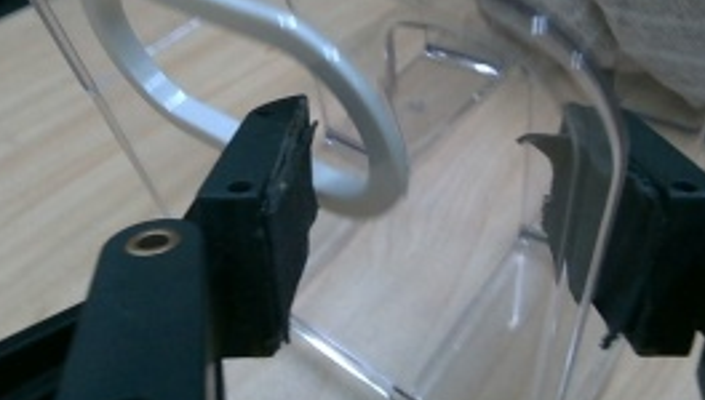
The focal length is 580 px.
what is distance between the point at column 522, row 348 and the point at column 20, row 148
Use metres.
About 0.251 m
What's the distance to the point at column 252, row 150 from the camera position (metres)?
About 0.091 m
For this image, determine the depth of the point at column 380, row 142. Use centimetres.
About 10.3 cm
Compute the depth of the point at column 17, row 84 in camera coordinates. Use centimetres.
About 33.1 cm
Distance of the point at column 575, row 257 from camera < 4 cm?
No
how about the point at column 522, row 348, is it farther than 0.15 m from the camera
Yes
